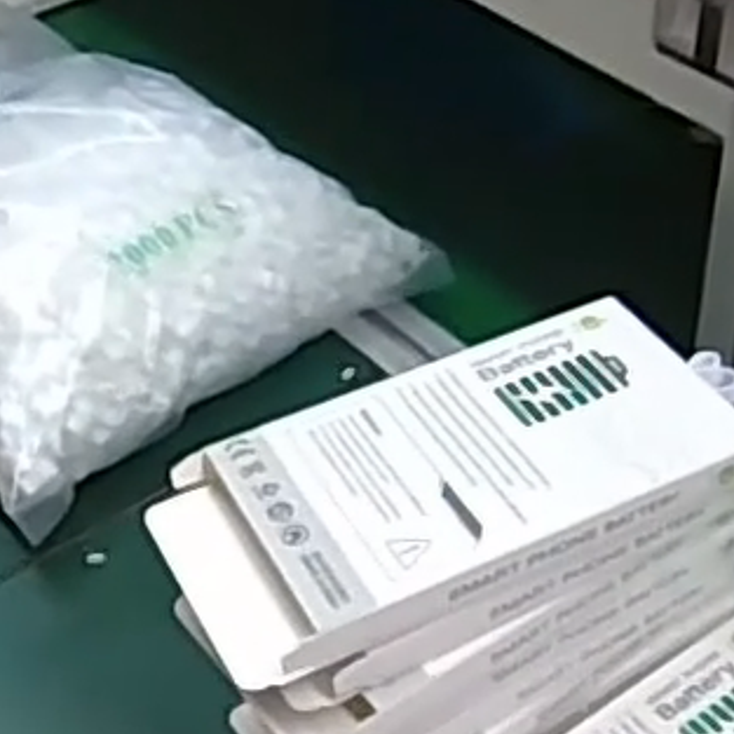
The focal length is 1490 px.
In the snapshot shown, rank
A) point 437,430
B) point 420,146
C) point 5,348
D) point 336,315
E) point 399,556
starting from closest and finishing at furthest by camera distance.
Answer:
point 399,556
point 437,430
point 5,348
point 336,315
point 420,146

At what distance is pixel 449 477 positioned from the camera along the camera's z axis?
392mm

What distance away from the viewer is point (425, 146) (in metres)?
0.98

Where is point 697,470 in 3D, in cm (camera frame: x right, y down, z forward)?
(8.7, 2.7, 38.8)

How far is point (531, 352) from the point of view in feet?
1.41

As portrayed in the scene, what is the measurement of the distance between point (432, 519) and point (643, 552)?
63 mm

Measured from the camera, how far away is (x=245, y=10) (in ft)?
3.19

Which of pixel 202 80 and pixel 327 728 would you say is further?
pixel 202 80

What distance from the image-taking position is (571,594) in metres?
0.40

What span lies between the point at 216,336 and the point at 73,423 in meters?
0.08

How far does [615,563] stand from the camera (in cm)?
39.9

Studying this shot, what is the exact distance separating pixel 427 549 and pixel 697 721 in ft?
0.38

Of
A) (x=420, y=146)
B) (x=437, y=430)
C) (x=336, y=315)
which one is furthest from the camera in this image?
(x=420, y=146)

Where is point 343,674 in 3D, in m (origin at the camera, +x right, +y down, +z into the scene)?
(-0.006, 0.076, 0.367)

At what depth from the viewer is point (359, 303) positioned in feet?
2.29

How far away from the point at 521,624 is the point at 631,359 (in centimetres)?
8.6

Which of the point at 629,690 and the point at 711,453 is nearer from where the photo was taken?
the point at 711,453

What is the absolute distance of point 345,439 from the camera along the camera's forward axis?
40.7 centimetres

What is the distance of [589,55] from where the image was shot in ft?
1.82

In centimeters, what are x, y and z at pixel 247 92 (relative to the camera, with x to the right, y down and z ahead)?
(-7.7, -17.8, 98.8)

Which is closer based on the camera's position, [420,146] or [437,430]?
[437,430]

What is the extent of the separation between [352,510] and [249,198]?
30.2 cm

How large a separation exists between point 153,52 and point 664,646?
64.8 centimetres
